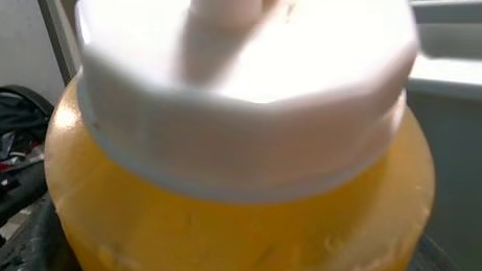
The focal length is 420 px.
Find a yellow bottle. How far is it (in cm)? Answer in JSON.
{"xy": [239, 167], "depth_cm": 5.5}
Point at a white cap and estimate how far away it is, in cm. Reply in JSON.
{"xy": [271, 104], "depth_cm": 5.0}
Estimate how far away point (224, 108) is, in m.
0.051
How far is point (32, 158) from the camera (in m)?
1.154
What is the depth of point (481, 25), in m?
0.225
